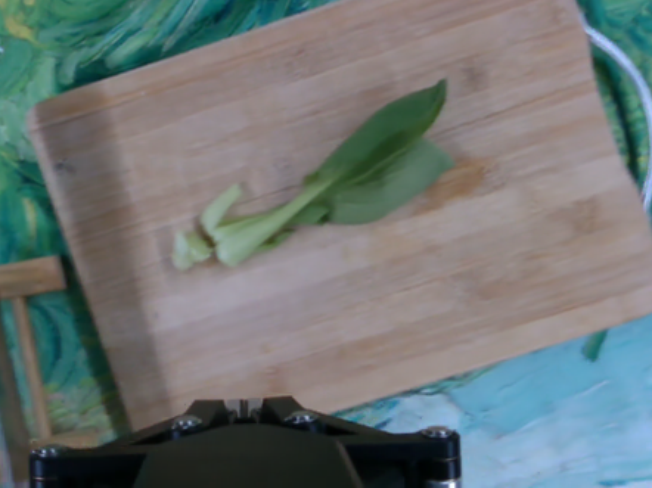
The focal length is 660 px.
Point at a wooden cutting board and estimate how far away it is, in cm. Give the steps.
Location: (512, 264)
Endpoints: (88, 292), (606, 119)
Apparent size = √((606 − 88)² + (292 − 119)²) = 546 px
Physical size ≈ 33.2 cm
Depth = focal length × physical size / apparent size = 660 × 33.2 / 546 = 40.1 cm
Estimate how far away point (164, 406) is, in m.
0.415
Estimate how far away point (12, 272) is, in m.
0.378
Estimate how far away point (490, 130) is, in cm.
40.3
